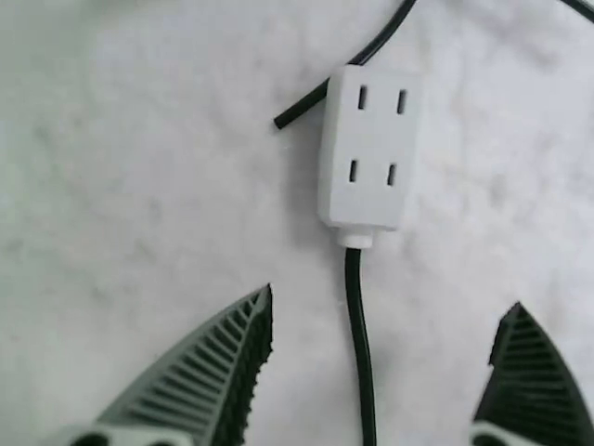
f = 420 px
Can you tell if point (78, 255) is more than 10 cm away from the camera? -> yes
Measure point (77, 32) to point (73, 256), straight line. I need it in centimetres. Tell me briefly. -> Between point (77, 32) and point (73, 256), the distance is 8.3 cm.
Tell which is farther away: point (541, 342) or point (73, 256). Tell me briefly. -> Out of point (541, 342) and point (73, 256), the one further from the camera is point (73, 256).
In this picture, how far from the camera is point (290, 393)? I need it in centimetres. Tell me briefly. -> The estimated depth of point (290, 393) from the camera is 15.5 cm.
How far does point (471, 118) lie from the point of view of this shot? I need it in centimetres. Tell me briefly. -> The distance from the camera to point (471, 118) is 14.6 cm.
